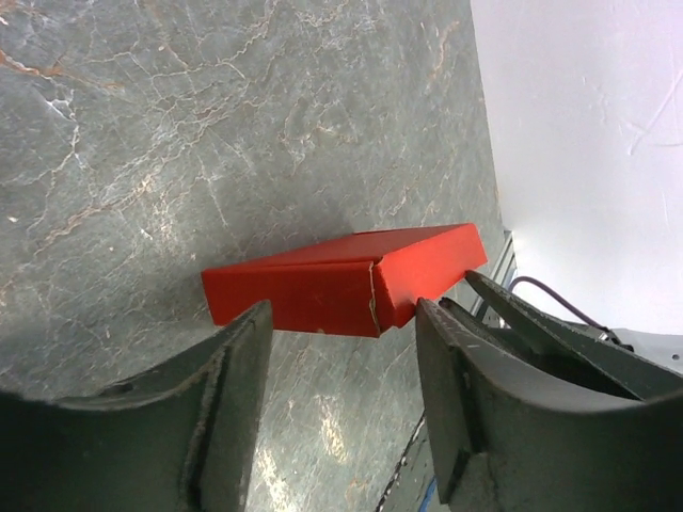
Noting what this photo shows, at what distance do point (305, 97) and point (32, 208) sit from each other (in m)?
0.159

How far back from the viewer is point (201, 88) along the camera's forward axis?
0.179 meters

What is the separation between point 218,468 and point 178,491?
0.043ft

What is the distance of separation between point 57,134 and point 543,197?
2.249 ft

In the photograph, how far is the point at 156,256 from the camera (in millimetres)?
157

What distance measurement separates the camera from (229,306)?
0.172 meters

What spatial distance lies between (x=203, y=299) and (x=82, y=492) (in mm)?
134

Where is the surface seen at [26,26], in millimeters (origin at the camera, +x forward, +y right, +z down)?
(125, -97, -69)

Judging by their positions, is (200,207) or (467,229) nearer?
(200,207)

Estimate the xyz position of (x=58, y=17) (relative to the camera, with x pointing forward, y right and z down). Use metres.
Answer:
(0.132, -0.093, -0.076)

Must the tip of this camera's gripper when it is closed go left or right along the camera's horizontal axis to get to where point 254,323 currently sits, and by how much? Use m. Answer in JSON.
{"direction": "left", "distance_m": 0.024}

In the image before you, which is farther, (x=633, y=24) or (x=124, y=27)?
(x=633, y=24)

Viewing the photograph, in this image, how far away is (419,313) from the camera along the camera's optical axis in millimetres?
131

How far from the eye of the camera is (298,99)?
237 mm

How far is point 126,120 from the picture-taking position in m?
0.150

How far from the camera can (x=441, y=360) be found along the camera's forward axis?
0.326ft

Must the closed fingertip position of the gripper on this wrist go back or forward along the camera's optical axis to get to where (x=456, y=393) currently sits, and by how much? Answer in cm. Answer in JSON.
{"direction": "back", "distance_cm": 6.6}

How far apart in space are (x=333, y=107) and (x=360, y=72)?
0.052 metres

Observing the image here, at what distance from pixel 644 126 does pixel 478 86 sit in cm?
23.5

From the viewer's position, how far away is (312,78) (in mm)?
250

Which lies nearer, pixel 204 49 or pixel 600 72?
pixel 204 49

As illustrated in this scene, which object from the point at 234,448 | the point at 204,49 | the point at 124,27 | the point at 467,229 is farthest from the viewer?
the point at 467,229

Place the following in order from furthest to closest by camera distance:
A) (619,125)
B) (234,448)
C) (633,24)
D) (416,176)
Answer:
(619,125)
(633,24)
(416,176)
(234,448)

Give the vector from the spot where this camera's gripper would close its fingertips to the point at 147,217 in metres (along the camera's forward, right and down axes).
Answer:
(0.006, -0.072, -0.034)

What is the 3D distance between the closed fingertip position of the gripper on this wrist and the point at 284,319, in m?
0.026

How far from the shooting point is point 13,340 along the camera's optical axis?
118 millimetres

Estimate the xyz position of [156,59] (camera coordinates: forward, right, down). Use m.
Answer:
(0.161, -0.075, -0.077)
